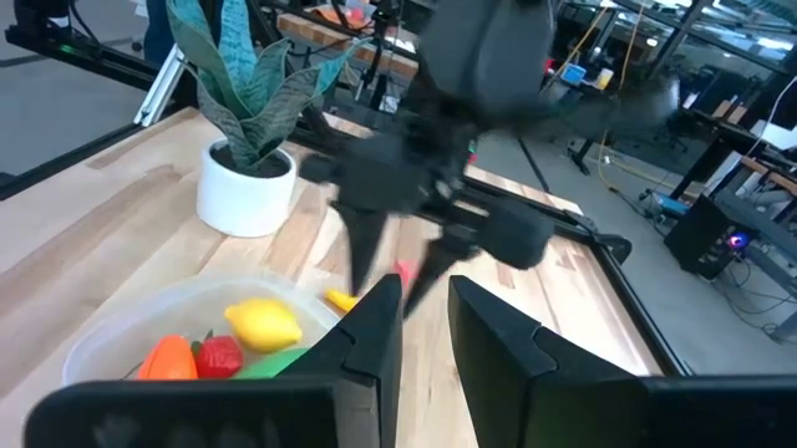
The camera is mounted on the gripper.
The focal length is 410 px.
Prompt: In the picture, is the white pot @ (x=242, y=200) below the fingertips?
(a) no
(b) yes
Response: (a) no

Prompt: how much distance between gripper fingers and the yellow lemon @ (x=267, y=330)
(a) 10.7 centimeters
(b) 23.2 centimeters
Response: (b) 23.2 centimeters

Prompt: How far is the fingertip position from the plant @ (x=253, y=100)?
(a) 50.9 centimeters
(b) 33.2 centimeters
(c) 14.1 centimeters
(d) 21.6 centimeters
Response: (b) 33.2 centimeters

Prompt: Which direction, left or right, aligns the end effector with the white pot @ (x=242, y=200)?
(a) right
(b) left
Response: (b) left

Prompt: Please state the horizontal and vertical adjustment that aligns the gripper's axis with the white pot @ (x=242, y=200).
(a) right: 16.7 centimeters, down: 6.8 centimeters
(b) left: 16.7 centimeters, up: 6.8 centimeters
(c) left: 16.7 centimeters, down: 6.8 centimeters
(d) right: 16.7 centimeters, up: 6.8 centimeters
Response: (c) left: 16.7 centimeters, down: 6.8 centimeters

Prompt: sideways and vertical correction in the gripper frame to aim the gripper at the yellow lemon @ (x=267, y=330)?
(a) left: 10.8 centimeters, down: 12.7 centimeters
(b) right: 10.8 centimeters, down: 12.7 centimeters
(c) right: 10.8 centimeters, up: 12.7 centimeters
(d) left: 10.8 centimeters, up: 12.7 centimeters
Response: (a) left: 10.8 centimeters, down: 12.7 centimeters

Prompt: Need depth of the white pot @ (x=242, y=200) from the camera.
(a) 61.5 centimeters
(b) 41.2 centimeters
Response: (b) 41.2 centimeters

